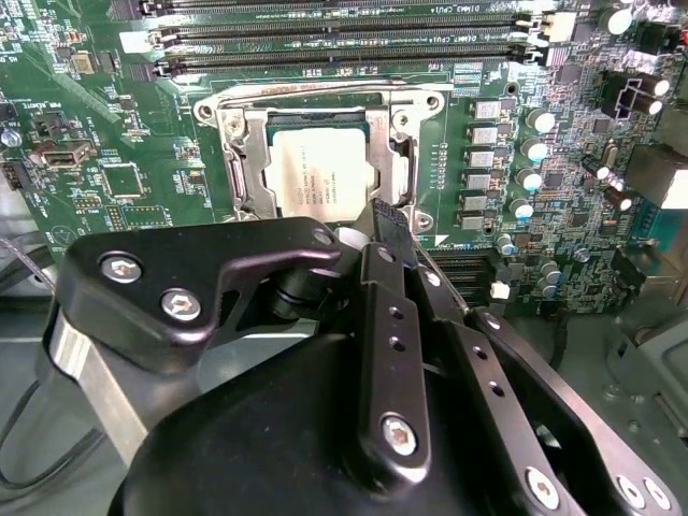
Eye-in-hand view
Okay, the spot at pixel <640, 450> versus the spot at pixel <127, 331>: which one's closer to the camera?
The spot at pixel <127, 331>.

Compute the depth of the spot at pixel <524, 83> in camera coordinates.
About 16.9 centimetres.

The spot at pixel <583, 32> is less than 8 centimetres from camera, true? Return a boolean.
False

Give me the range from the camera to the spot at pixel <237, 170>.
About 18.4 centimetres.

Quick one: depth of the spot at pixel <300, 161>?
About 17.9 centimetres.

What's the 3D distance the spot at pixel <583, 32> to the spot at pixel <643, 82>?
About 3.0 centimetres.

